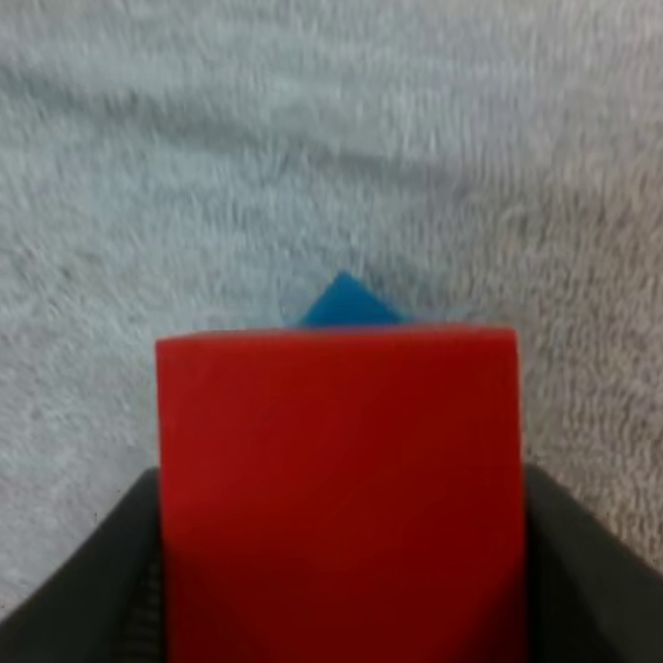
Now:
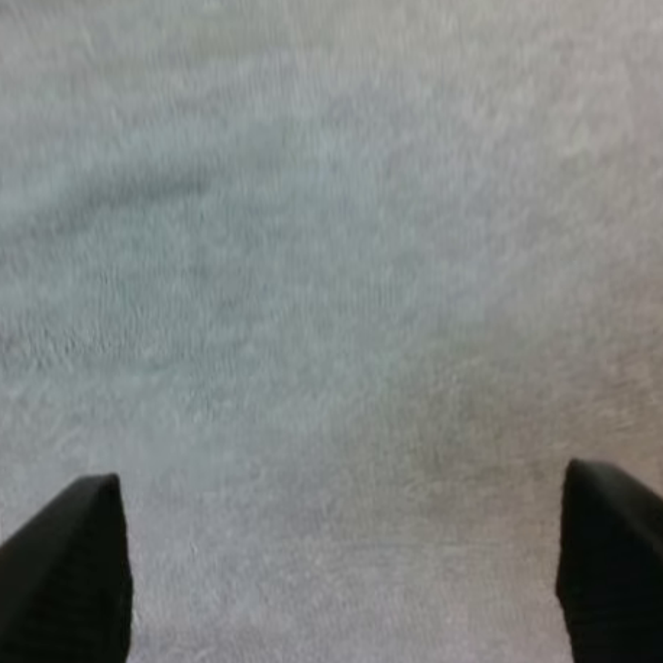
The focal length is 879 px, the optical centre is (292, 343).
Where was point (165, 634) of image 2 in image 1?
[460, 175]
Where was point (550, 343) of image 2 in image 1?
out of view
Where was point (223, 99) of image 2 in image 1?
out of view
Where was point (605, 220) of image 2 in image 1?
out of view
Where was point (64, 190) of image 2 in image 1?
out of view
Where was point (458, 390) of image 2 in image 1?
out of view
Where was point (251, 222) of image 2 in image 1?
out of view
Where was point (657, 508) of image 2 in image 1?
on the gripper
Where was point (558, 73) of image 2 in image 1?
out of view
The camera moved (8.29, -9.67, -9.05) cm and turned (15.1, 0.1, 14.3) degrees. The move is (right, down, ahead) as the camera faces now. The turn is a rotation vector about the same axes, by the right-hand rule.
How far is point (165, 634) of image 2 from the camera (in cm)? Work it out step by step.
In image 1: (460, 175)
Lens distortion: small
Corrected for the turn = (460, 175) rotated by (-15.1, -0.1, -14.3) degrees = (438, 371)
Shift in x = 438 − 165 = 273 px
Pixels from centre = 438 − 292 = 146 px
Depth = (focal length × move right − pixels from centre × move ahead) ÷ shift = (879 × 8.29 − 146 × (-9.05)) ÷ 273 = (7286.91 − (-1321.3)) ÷ 273 = 8608.21 ÷ 273 = 31.5 cm
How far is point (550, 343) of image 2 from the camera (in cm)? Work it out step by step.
In image 1: out of view, so can't triangulate
Estimated depth ≈ 32.9 cm
